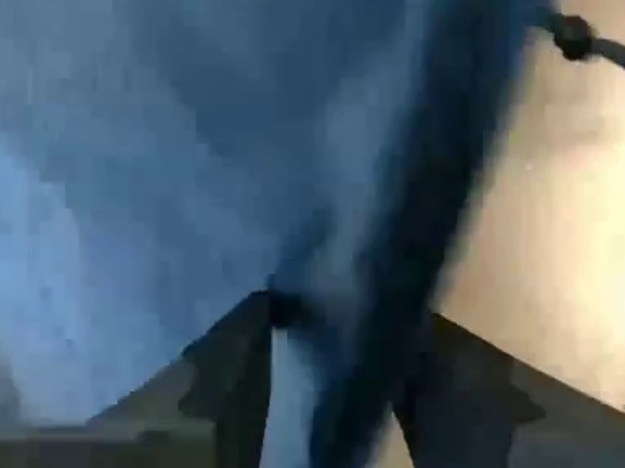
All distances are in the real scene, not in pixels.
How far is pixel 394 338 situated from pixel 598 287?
6.8cm

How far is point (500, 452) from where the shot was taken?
0.061 metres

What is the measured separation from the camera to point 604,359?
0.129 meters

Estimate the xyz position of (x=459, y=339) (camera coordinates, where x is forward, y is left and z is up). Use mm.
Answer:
(83, -22, -16)

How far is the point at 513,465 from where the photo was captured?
5.8 cm

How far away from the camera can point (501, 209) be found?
0.145 m

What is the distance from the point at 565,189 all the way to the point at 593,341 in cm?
3.9

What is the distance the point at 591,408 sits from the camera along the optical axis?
0.064 metres

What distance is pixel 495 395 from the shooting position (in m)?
0.067

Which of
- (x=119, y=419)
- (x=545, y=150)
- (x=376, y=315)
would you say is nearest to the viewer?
(x=119, y=419)

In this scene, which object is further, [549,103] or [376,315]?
[549,103]

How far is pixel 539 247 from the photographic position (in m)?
0.140

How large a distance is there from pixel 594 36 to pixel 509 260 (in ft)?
0.206

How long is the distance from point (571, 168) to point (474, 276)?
0.038 metres

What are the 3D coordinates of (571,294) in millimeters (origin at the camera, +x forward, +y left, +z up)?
(135, -64, -15)

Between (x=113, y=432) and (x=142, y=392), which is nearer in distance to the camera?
(x=113, y=432)

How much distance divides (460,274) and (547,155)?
3.9 centimetres

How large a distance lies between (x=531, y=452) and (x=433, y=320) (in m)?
0.038

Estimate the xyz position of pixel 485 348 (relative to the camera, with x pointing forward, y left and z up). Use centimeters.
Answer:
(8.1, -2.6, -1.7)

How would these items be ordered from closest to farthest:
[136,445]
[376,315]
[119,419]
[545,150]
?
[136,445]
[119,419]
[376,315]
[545,150]

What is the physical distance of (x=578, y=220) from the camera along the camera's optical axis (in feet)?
0.456

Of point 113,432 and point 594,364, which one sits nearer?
point 113,432

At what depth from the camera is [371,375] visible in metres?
0.101
